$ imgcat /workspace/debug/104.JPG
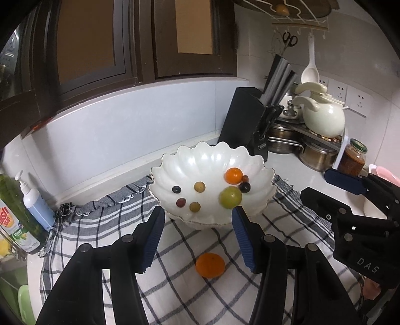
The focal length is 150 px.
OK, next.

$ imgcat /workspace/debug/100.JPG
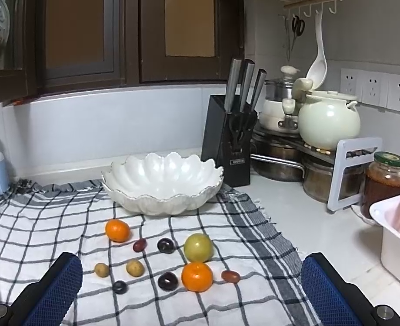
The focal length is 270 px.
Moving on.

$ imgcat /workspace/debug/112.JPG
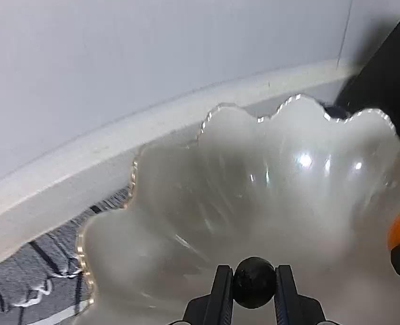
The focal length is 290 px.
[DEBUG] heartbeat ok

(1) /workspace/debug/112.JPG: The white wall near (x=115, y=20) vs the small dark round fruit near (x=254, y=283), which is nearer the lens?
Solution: small dark round fruit
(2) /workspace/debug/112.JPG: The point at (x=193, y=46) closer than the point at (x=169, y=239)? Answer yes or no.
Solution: no
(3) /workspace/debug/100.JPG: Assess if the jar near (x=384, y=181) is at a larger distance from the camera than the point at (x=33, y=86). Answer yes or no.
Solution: no
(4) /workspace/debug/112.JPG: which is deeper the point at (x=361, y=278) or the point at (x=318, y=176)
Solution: point at (x=318, y=176)
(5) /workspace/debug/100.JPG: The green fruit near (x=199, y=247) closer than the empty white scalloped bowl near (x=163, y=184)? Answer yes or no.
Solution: yes
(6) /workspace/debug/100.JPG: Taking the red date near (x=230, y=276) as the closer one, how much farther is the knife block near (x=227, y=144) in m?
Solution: 0.302
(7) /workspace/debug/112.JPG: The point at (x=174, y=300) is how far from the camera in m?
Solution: 0.168
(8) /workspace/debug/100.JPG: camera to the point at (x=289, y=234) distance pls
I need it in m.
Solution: 0.489
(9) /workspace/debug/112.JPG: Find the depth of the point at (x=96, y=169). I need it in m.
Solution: 0.229
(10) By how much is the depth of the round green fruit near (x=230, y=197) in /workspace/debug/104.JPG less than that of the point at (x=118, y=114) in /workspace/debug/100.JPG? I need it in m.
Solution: 0.414
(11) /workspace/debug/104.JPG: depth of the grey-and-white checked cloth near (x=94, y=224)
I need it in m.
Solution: 0.296
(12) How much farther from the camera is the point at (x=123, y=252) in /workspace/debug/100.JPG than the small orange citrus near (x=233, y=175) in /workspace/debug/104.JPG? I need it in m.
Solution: 0.057
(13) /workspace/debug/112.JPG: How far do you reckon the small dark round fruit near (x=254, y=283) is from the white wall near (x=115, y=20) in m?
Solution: 0.179
